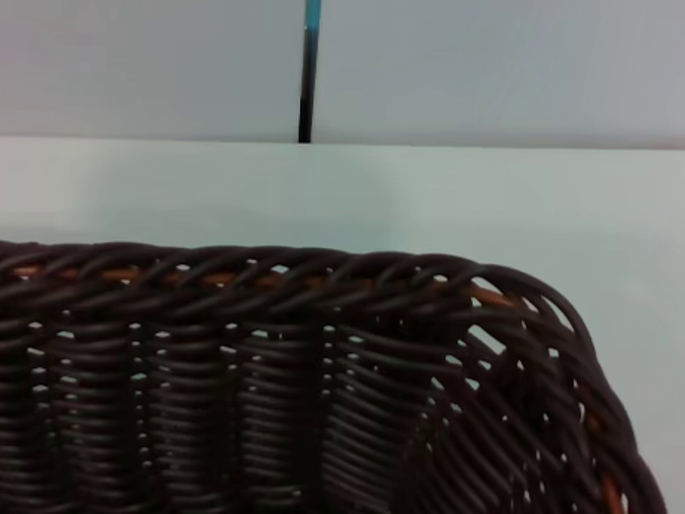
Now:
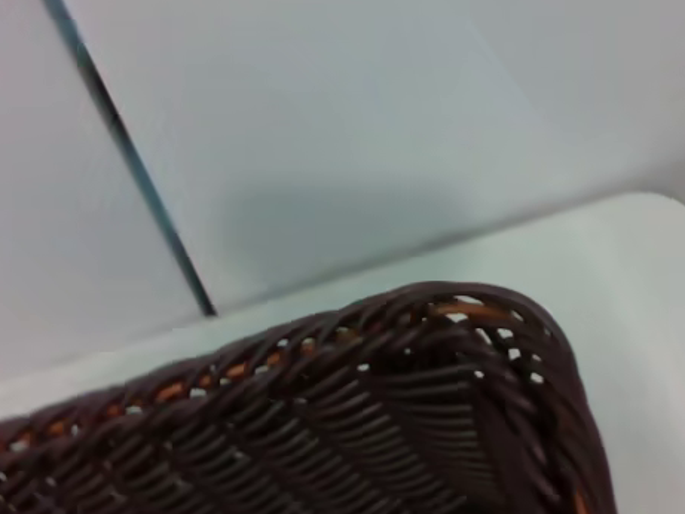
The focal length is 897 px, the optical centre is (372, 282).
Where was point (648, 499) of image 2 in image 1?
out of view
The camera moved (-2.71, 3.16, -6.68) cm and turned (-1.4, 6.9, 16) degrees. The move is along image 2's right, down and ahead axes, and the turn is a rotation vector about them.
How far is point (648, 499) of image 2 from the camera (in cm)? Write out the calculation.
Same point in image 1: out of view, so can't triangulate
Depth by eye ~ 41.7 cm
